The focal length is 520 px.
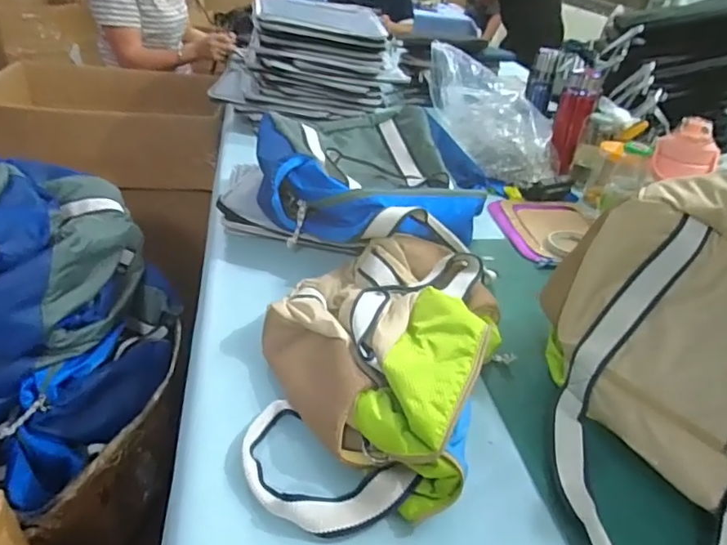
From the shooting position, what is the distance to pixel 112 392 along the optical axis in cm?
78.8

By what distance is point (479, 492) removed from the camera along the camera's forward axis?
1.585 feet

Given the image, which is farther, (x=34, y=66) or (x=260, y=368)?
(x=34, y=66)

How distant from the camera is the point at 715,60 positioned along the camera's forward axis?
100.3 cm

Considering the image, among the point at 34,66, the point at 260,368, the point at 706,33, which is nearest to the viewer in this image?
the point at 260,368

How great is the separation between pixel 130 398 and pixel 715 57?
1239mm

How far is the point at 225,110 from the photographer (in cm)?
132.7

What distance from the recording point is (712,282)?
1.694 feet

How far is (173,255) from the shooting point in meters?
1.464

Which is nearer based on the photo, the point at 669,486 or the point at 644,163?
the point at 669,486

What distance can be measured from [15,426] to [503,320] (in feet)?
2.301

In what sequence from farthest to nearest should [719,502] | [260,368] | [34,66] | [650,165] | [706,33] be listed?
[34,66] → [706,33] → [650,165] → [260,368] → [719,502]

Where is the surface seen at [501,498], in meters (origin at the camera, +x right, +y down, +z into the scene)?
(0.130, 0.212, 0.482)

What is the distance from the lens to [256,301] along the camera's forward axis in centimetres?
70.6

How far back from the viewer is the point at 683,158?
843 millimetres

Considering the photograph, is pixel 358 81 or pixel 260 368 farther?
pixel 358 81

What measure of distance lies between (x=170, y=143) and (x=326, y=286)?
93.7 centimetres

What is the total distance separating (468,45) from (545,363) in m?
1.126

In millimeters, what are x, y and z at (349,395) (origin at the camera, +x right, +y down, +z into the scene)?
(-13, 117, 496)

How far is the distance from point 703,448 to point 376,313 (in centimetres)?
34.7

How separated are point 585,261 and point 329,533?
377mm

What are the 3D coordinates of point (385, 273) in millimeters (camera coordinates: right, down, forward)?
(29, 1, 685)

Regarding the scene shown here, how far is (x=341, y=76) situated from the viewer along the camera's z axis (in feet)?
3.803
